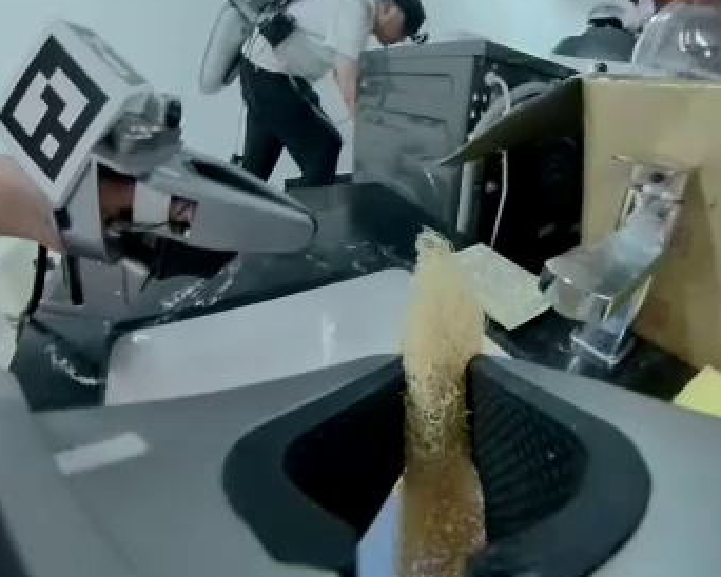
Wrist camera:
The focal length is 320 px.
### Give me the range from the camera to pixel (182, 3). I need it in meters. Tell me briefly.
The range from the camera to pixel (182, 3) is 1.323 metres.

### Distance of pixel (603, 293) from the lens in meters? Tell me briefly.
The distance from the camera to pixel (603, 293) is 0.120 metres.

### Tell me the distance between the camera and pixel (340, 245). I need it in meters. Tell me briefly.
The depth at pixel (340, 245) is 0.400 metres.

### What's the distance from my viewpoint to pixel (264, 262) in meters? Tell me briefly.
The z-distance from the camera to pixel (264, 262) is 0.362 metres.

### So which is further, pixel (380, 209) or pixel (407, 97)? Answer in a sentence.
Between pixel (380, 209) and pixel (407, 97), the more distant from the lens is pixel (407, 97).

